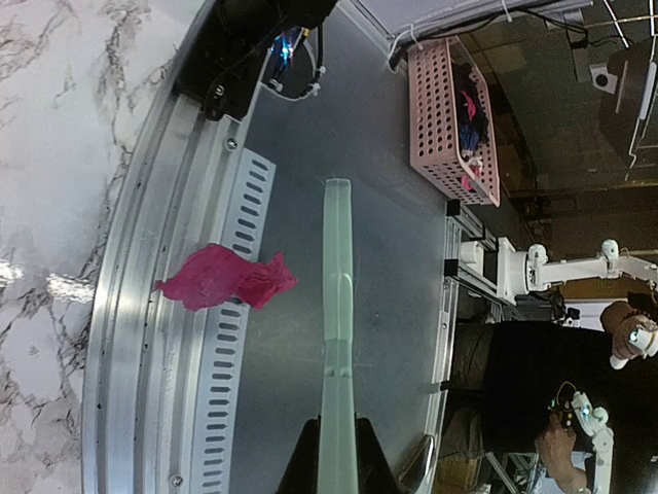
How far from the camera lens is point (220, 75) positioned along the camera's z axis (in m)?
0.25

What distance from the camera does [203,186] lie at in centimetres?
25.3

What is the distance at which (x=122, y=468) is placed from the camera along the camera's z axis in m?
0.18

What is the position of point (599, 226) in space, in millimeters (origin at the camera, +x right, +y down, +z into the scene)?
(3143, -320, 3299)

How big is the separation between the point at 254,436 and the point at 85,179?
24.6 centimetres

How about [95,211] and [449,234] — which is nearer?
[95,211]

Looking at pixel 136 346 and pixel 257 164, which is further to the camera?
pixel 257 164

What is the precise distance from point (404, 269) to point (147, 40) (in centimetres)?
40.5

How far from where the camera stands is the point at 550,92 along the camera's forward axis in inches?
89.08

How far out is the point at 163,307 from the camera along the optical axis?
0.735 feet

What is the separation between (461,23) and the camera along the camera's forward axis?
0.41 meters

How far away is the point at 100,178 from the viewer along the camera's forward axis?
0.19m

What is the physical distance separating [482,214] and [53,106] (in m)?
0.76

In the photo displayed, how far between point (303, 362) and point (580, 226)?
14.447 ft

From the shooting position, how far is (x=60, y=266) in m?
0.17

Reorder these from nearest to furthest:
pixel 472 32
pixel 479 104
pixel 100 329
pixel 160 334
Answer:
pixel 100 329 < pixel 160 334 < pixel 472 32 < pixel 479 104

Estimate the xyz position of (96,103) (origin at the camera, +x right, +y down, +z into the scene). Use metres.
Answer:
(-0.165, -0.103, 0.184)

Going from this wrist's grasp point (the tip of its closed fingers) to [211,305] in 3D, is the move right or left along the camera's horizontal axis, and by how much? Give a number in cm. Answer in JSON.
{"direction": "left", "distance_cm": 9.3}

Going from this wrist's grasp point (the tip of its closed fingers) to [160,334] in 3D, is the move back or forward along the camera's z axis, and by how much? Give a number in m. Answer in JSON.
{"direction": "forward", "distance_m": 0.127}

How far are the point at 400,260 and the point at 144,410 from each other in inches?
14.16

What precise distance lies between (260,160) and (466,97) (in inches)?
17.23

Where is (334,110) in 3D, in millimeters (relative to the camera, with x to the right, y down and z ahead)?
(-1, -164, 377)

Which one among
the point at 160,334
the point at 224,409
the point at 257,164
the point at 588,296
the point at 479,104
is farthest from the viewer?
the point at 588,296

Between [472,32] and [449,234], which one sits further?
[449,234]

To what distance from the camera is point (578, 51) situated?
400 millimetres

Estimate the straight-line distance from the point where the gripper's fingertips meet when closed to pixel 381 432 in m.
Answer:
0.38

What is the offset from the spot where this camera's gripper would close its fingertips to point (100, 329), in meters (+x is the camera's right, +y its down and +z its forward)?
(-0.154, -0.004, 0.094)
